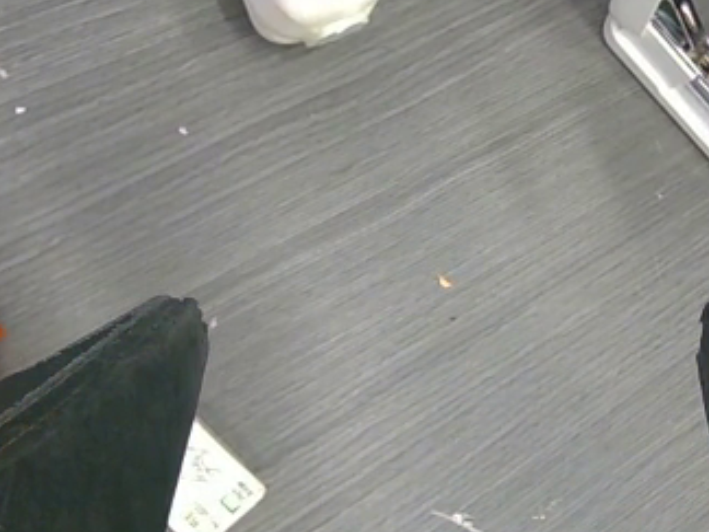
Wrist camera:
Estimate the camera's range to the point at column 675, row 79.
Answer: About 36.6 cm.
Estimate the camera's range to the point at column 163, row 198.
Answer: About 32.8 cm.
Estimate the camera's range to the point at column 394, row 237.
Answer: About 34.9 cm.
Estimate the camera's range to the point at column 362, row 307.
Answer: About 34.4 cm.
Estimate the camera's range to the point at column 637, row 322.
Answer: About 37.3 cm.
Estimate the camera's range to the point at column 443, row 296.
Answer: About 35.2 cm.
